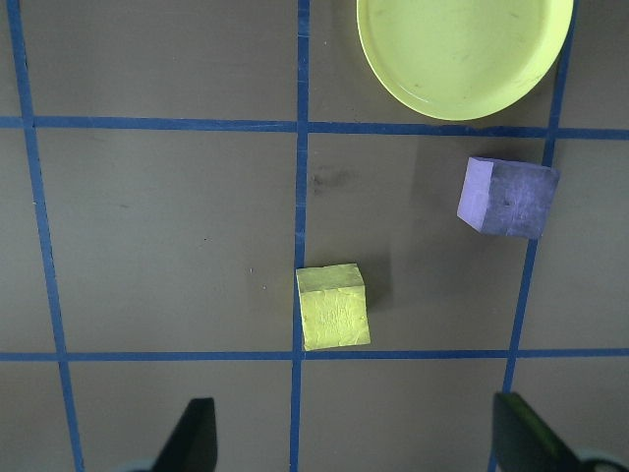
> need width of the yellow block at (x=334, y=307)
Around 58 millimeters.
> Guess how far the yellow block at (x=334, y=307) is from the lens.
Around 406 millimeters.
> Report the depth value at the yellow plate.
Around 400 millimeters.
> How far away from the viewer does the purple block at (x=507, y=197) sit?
Around 385 millimeters.
